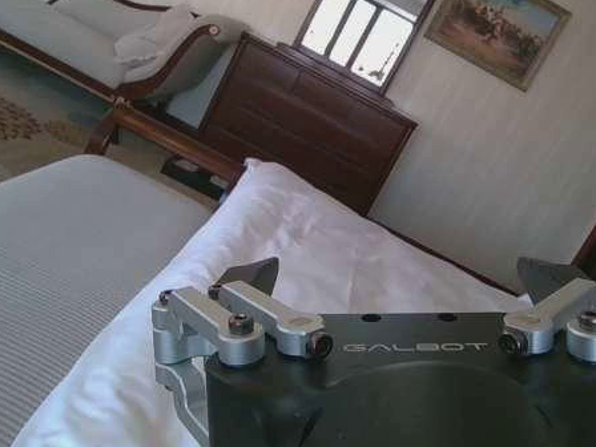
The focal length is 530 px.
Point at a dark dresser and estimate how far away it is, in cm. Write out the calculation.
Location: (281, 108)
Endpoints: (221, 83), (393, 165)
Size in the image = √((393 − 221)² + (165 − 83)²) = 191 px
Actual size ≈ 112.2 cm
Depth = focal length × actual size ÷ size in the image = 530 × 112.2 ÷ 191 = 311.3 cm
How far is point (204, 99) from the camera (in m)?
3.490
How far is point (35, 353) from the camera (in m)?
0.801
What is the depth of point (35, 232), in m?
1.069
